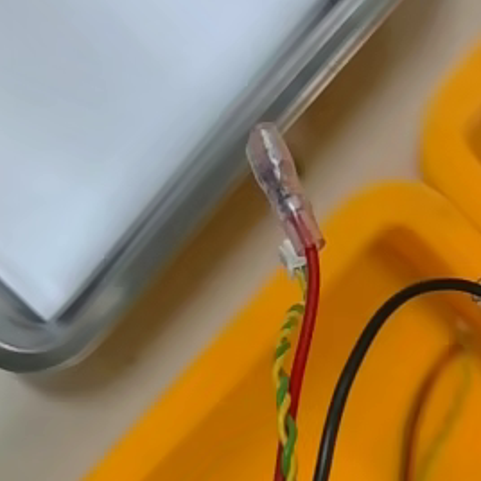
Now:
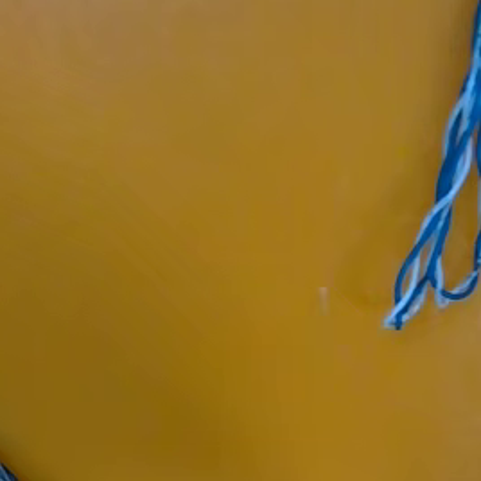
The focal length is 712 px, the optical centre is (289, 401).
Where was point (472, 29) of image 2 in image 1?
out of view
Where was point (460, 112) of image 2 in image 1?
out of view
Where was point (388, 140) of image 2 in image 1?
out of view
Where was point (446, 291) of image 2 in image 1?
out of view
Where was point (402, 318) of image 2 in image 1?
out of view
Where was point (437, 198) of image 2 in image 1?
out of view
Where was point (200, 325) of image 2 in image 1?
out of view
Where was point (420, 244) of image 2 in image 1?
out of view
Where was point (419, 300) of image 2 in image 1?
out of view
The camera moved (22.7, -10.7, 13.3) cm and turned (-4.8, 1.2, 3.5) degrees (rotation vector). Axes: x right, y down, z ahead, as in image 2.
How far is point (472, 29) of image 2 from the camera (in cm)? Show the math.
Same point in image 1: out of view, so can't triangulate
Depth by eye ≈ 12.8 cm
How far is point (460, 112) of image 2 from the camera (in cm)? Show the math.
Same point in image 1: out of view, so can't triangulate
Depth by eye ≈ 13.1 cm
